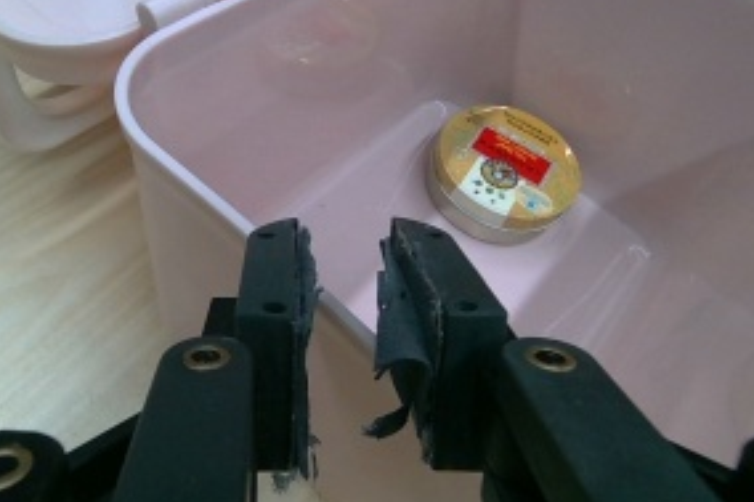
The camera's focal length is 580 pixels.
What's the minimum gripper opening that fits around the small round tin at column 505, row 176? 2.7 inches
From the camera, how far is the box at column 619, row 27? 9.5 inches
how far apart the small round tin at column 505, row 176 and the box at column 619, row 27 3.0 inches
